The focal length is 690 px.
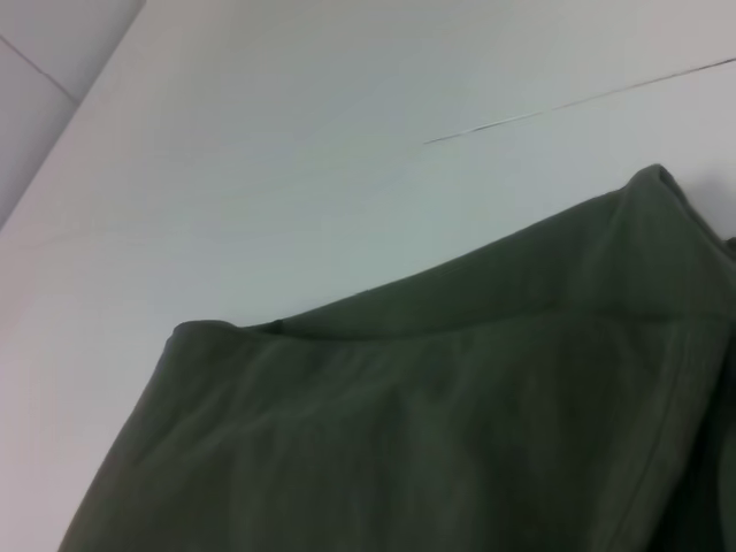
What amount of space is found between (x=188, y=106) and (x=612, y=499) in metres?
0.537

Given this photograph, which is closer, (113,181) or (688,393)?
(688,393)

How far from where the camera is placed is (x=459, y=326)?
10.39 inches

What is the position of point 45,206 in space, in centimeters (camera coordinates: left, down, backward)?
(32.8, -7.2, -70.0)

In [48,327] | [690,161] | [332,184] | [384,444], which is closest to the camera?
[384,444]

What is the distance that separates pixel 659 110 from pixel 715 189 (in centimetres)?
5.4

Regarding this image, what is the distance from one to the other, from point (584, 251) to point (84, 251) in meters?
0.457

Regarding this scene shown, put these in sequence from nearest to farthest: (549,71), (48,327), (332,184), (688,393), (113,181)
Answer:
(688,393), (549,71), (332,184), (48,327), (113,181)

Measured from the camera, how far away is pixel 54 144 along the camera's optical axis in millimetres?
838

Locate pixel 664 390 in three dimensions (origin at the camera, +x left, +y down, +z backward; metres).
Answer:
(-0.084, 0.032, -0.204)

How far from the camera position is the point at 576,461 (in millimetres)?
203

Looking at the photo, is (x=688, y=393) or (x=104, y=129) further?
(x=104, y=129)

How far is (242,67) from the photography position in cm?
60.7

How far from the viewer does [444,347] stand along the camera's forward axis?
0.821 ft

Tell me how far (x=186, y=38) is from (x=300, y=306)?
1.600 ft

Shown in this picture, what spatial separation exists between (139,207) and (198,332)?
11.82 inches

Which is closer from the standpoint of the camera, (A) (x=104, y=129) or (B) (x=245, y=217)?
(B) (x=245, y=217)

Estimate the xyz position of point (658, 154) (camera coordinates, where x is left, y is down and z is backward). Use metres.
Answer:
(-0.116, -0.051, -0.287)

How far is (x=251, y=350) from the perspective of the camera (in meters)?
0.294

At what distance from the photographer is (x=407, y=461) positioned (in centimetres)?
22.7

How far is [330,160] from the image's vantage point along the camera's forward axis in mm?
435

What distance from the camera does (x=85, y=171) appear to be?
69.1 centimetres

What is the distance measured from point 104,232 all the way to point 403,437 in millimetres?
426
